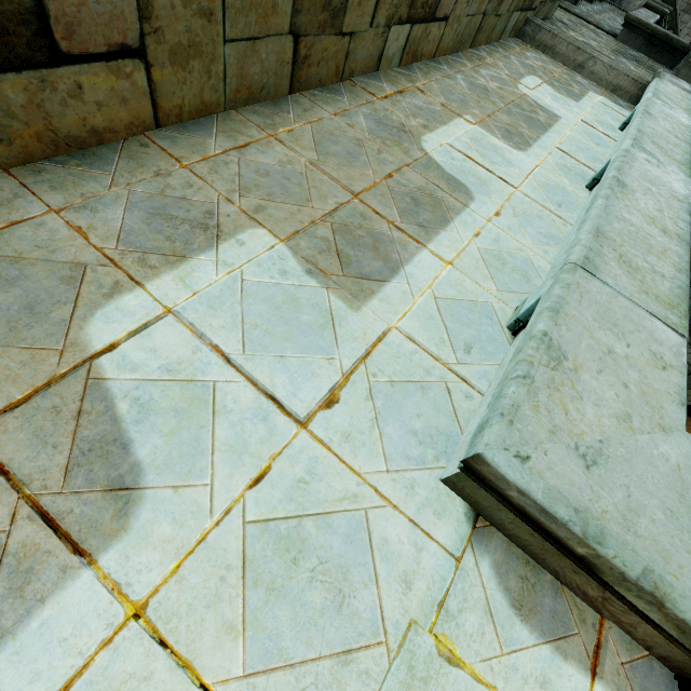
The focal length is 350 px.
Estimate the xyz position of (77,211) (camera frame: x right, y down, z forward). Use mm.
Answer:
(-1624, -814, 2092)

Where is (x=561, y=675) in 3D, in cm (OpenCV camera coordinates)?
(94, 143, 150)

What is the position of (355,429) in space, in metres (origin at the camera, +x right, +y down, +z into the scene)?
(0.05, 0.44, 1.83)

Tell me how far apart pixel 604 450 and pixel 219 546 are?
64.3 inches

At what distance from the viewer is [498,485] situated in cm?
135

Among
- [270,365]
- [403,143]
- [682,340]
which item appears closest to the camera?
[270,365]

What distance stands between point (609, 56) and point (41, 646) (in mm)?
13585

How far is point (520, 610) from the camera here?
159 cm

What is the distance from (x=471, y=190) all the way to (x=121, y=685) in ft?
13.7

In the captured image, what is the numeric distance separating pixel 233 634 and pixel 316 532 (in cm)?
45

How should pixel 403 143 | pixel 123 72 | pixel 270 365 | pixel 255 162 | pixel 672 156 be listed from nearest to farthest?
pixel 270 365, pixel 123 72, pixel 255 162, pixel 403 143, pixel 672 156

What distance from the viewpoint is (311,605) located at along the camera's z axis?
1384 mm

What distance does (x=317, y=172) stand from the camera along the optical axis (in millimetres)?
2998

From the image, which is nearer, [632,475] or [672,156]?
[632,475]

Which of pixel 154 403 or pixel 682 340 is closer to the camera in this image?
pixel 154 403

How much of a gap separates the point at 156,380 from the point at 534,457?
1.72 meters

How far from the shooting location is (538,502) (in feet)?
4.17

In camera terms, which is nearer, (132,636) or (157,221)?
(132,636)

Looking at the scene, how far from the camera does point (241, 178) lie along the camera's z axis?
2672 millimetres

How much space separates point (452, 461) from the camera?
5.98ft

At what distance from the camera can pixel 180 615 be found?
1264 millimetres

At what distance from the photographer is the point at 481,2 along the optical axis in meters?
5.66

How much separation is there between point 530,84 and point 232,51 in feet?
19.5
